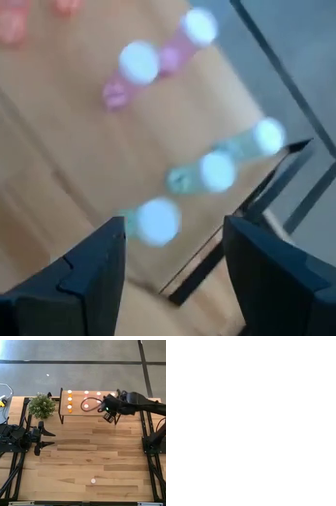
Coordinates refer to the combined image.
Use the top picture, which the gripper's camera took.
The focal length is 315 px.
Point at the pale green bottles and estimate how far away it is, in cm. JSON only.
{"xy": [153, 222], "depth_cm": 19.3}
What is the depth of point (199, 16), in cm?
22.6
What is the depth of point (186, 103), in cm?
28.6
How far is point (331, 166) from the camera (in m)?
1.779
